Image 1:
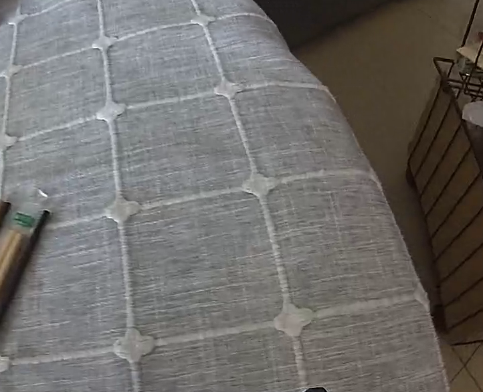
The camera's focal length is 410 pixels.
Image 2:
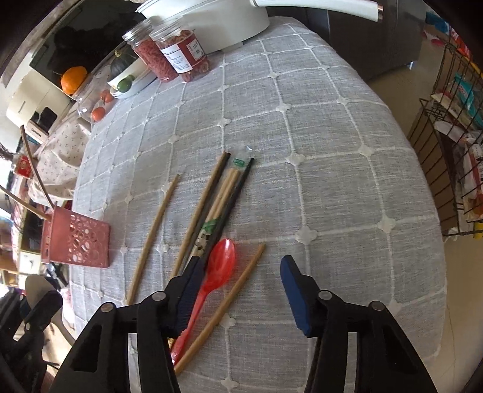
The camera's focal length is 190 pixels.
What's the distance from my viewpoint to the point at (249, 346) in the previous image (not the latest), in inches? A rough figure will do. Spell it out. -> Seven inches.
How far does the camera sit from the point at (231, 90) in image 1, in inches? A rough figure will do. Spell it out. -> Ten inches.
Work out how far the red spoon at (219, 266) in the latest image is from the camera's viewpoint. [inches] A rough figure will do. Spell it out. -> Six inches.
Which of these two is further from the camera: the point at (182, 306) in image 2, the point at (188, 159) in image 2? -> The point at (188, 159) in image 2.
